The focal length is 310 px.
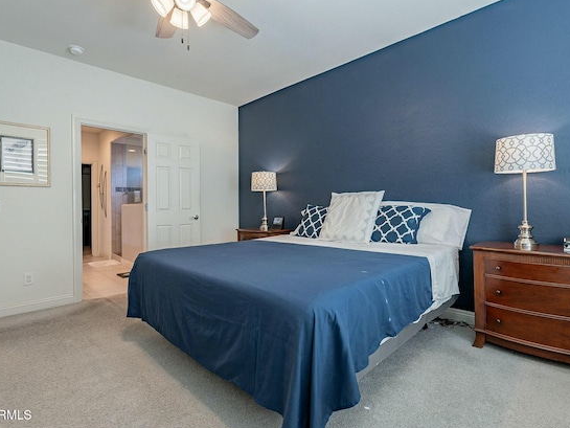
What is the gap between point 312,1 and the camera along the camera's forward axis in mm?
2440

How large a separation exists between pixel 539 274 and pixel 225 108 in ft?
14.8

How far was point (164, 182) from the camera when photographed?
418cm

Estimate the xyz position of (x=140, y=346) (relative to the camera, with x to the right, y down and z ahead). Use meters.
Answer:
(-1.07, 0.98, 2.30)

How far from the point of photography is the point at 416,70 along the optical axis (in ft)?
9.89

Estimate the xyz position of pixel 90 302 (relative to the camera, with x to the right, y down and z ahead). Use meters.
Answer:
(-2.13, 0.97, 3.40)

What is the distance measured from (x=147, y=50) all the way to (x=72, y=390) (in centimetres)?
309

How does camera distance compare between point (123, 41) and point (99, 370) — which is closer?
point (99, 370)

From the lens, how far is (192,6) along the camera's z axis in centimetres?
204

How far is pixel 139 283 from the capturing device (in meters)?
2.36

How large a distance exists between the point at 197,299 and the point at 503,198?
2.51 meters

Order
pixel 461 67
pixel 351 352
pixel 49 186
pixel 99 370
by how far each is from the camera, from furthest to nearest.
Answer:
1. pixel 49 186
2. pixel 461 67
3. pixel 99 370
4. pixel 351 352

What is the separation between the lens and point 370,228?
9.45 ft

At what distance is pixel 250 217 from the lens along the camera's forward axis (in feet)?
16.4

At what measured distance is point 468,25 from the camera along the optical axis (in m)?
2.67

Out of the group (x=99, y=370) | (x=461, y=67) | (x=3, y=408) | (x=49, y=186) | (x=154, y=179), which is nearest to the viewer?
(x=3, y=408)

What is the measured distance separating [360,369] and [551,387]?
48.7 inches

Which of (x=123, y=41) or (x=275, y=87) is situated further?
(x=275, y=87)

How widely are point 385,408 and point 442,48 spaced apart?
3.01 meters

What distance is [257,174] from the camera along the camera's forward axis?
4.30m

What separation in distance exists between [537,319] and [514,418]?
799 mm

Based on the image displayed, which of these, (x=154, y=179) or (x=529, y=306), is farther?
(x=154, y=179)

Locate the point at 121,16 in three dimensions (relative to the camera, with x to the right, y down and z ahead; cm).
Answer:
(-140, -170, 265)
